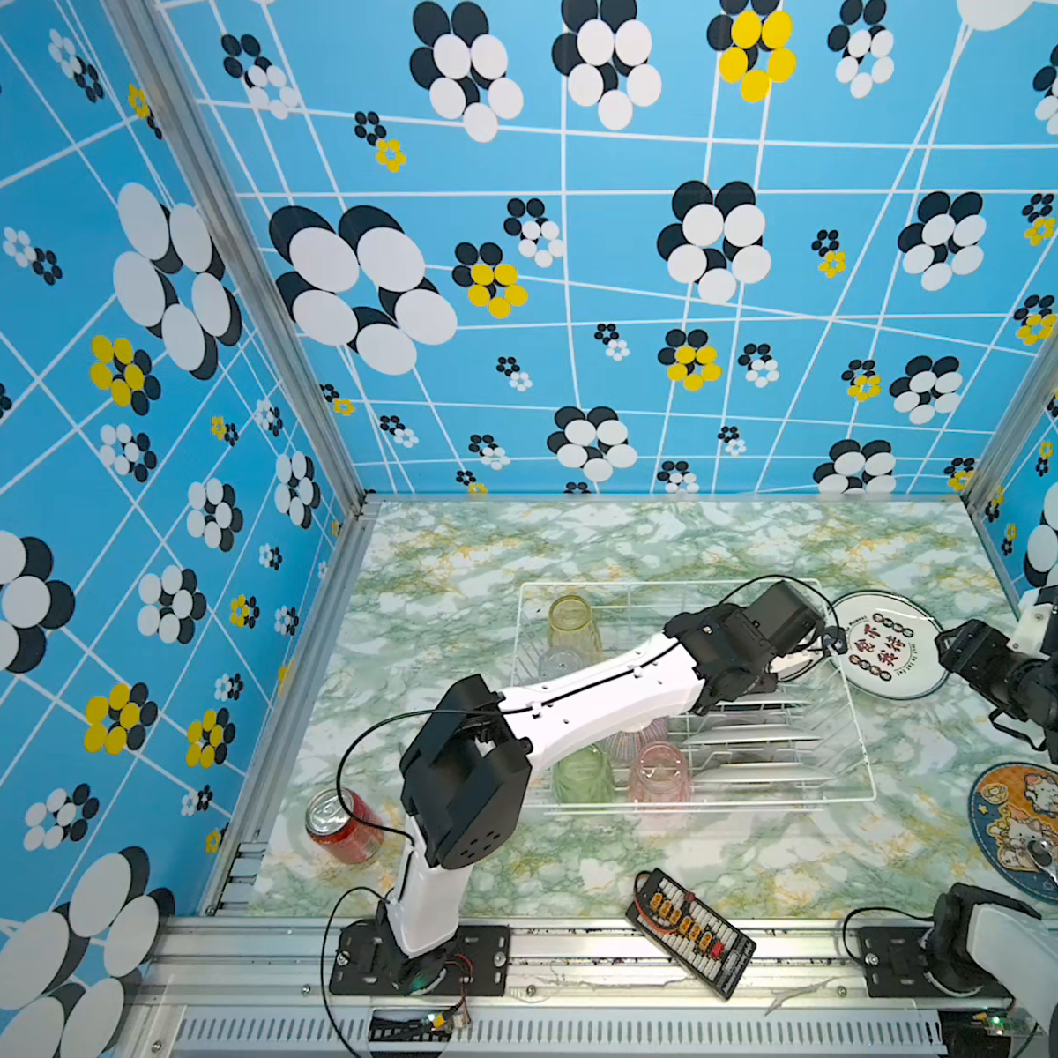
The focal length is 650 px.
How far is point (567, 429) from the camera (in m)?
1.158
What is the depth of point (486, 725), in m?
0.519
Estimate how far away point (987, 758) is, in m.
0.906
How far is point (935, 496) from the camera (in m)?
1.231
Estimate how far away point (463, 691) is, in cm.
49.4
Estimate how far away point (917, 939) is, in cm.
75.9
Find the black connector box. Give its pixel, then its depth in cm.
(686, 927), 75.4 cm
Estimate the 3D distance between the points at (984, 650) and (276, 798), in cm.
92.4
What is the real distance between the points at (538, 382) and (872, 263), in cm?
53.7
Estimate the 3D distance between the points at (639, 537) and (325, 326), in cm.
60.6
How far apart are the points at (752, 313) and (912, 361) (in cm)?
28.1
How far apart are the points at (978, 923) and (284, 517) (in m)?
1.078
